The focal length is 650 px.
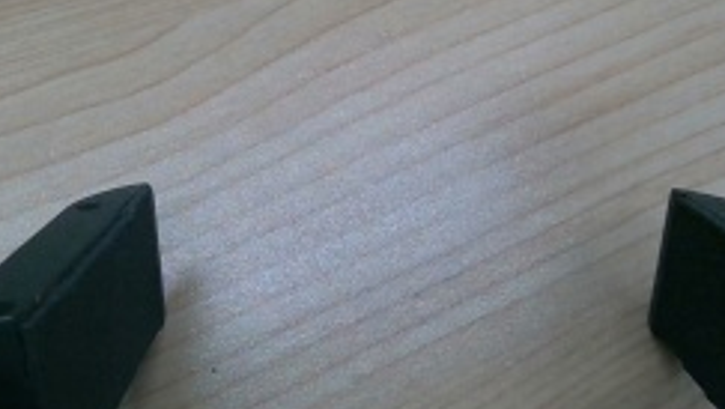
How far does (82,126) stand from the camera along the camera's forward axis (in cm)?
11.8

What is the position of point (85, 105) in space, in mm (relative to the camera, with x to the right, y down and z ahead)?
(-52, -19, 120)

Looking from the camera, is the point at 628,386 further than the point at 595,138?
No

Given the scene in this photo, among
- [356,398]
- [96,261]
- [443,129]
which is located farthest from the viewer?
[443,129]

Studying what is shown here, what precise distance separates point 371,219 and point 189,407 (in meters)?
0.042

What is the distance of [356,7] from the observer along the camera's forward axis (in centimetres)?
13.3

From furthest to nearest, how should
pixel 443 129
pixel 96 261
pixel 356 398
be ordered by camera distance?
1. pixel 443 129
2. pixel 356 398
3. pixel 96 261

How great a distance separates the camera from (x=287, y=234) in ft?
0.362

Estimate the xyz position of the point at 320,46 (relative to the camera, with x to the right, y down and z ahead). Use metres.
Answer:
(-0.008, -0.032, 0.129)

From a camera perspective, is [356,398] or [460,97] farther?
[460,97]

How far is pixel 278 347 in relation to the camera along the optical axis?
0.102 meters

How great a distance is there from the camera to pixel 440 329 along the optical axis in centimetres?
10.4

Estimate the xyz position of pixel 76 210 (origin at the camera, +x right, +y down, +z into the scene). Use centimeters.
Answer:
(-3.6, 0.1, 8.0)

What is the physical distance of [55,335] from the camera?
0.063 metres

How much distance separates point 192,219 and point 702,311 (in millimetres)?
78

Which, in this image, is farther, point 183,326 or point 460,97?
point 460,97

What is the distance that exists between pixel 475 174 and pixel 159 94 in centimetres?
6.1

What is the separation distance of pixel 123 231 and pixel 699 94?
0.109m

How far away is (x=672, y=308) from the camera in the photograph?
0.288 feet

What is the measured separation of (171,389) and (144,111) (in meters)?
0.052

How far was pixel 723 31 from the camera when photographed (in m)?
0.134

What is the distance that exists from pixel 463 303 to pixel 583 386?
0.071 ft

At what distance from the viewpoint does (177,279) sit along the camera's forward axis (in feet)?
0.349
